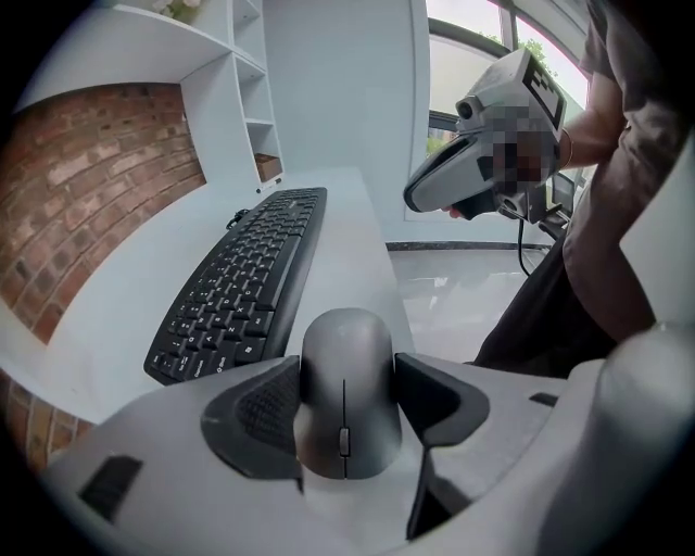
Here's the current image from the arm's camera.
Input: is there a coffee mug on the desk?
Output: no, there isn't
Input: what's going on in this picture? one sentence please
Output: a gripper is around a computer mouse on a desk next to a keyboard, while a person on the right holds another gripper-like device.
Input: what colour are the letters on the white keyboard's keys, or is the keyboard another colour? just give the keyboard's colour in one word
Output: black
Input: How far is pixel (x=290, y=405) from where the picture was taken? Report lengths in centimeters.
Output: The depth is 7.2 cm.
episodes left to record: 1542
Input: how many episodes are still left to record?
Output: 1542 episodes
